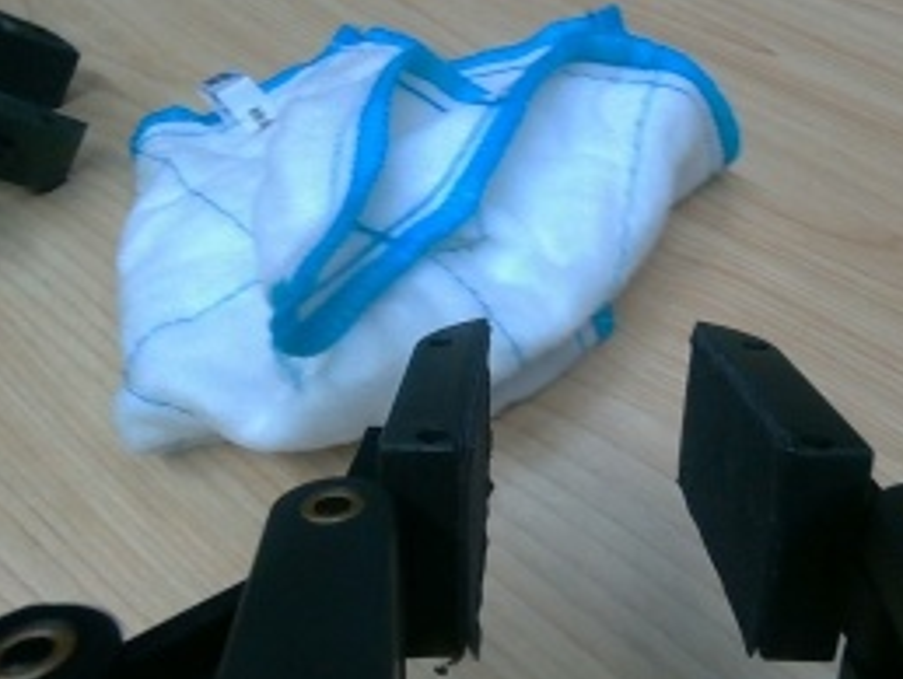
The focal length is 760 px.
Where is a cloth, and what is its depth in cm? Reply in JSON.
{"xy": [421, 211], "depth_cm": 17.0}
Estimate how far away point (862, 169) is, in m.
0.24
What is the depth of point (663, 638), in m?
0.15
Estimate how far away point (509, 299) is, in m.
0.17
